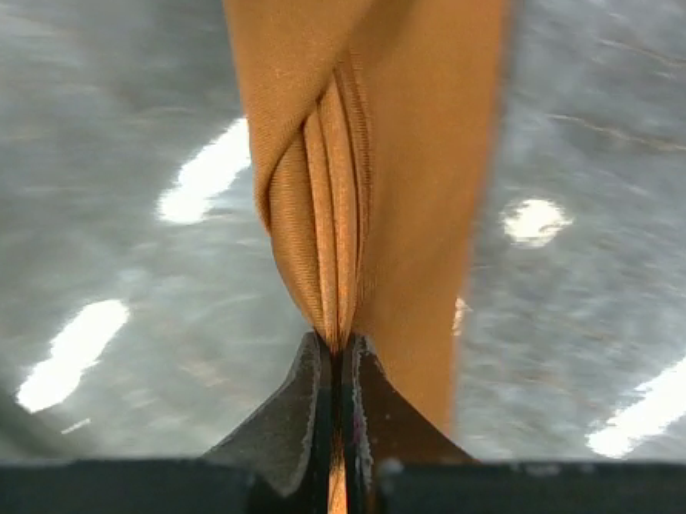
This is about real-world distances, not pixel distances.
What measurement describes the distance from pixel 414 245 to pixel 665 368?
3.72 inches

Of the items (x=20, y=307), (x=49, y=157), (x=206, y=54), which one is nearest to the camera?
(x=206, y=54)

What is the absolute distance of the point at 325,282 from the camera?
0.457 feet

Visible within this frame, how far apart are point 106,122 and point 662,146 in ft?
0.570

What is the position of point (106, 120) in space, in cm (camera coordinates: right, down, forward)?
(-7.8, -4.5, 20.0)

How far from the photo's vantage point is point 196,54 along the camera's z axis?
0.616 feet

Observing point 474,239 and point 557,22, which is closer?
point 557,22

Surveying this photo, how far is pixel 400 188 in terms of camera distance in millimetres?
168

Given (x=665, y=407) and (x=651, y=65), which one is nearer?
(x=651, y=65)

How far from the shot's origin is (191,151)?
0.198 m

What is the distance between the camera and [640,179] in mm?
176

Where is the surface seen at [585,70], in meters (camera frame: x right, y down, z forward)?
(0.069, -0.053, 0.170)

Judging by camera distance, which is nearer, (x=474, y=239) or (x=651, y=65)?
(x=651, y=65)

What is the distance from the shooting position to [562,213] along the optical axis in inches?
7.21

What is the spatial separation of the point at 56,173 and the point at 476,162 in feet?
0.469

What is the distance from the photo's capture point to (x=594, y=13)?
16.4 centimetres

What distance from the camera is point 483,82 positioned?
0.171 m

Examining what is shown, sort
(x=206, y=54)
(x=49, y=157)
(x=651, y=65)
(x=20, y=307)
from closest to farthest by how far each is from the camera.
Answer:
(x=651, y=65) → (x=206, y=54) → (x=49, y=157) → (x=20, y=307)

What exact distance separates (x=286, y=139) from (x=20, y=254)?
137 mm

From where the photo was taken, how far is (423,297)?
18.6cm

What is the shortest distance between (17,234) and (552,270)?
189mm

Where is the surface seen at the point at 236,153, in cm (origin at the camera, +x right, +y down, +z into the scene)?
(-3.5, -3.4, 19.6)

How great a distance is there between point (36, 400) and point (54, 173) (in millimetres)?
98
